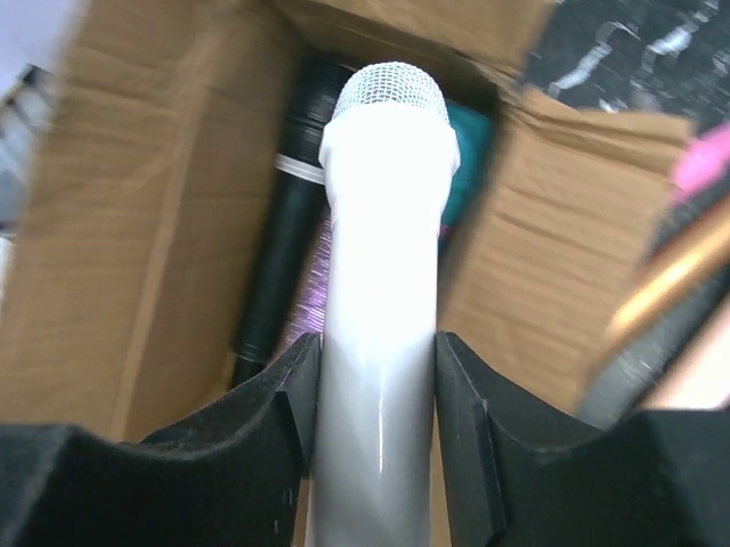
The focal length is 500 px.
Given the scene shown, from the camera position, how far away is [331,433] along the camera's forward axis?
0.129 metres

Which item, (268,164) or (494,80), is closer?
(494,80)

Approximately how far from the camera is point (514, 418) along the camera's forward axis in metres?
0.079

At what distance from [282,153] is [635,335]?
0.252 m

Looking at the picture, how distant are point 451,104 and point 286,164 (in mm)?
111

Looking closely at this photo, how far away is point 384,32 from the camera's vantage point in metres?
0.212

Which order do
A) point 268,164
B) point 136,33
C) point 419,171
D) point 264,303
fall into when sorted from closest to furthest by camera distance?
point 419,171 → point 136,33 → point 268,164 → point 264,303

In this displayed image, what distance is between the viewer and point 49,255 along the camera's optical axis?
0.193 m

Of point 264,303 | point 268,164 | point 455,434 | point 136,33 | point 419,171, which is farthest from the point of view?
point 264,303

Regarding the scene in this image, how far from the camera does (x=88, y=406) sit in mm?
230

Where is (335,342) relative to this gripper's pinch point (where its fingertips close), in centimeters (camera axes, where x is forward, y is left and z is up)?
(-1.6, 0.6, 0.1)

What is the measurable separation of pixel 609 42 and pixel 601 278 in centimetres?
27.4

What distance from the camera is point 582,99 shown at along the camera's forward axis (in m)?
0.370

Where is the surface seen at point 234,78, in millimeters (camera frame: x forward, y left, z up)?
(240, 62, 94)

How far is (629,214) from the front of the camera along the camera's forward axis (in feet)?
0.615

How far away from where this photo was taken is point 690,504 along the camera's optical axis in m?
0.030

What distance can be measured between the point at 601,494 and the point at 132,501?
40 millimetres

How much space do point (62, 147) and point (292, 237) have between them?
0.159 metres

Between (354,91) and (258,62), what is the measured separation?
10.9 centimetres

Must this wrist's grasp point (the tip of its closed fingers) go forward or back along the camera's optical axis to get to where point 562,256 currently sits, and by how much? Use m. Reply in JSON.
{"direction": "forward", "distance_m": 0.044}

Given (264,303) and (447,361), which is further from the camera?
(264,303)

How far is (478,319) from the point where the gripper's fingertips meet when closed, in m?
0.075

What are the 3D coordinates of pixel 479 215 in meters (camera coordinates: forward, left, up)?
(0.207, -0.049, 0.024)

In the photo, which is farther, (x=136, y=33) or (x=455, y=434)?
(x=136, y=33)

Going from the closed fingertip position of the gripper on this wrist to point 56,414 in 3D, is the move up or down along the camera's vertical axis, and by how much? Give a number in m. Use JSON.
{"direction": "down", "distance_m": 0.042}

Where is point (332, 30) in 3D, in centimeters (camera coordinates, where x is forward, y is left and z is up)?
(23.8, 1.5, 11.7)

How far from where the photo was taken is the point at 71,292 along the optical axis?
20.5cm
